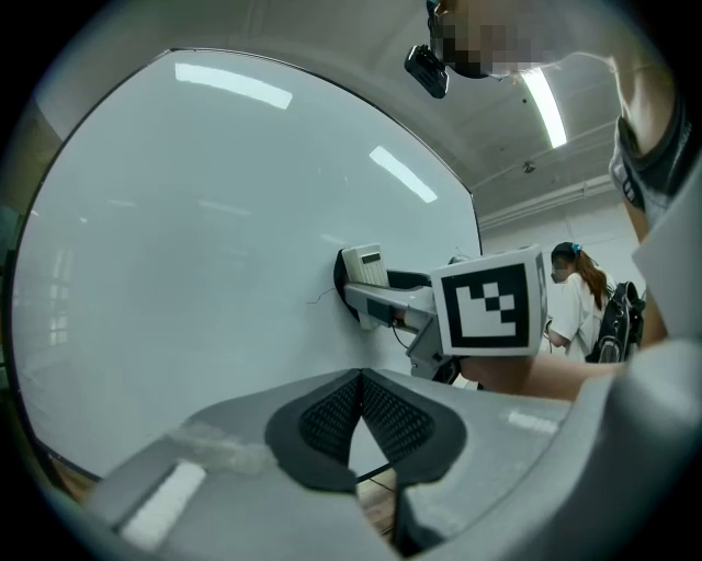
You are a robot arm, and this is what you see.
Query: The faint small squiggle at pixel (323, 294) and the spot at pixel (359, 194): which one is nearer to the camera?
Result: faint small squiggle at pixel (323, 294)
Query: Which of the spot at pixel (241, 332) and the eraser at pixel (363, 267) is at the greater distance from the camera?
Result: eraser at pixel (363, 267)
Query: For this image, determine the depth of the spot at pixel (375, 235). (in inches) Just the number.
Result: 11
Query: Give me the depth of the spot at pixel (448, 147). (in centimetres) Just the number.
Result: 138
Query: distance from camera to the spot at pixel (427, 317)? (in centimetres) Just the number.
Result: 12
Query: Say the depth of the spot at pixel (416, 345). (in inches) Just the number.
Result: 5
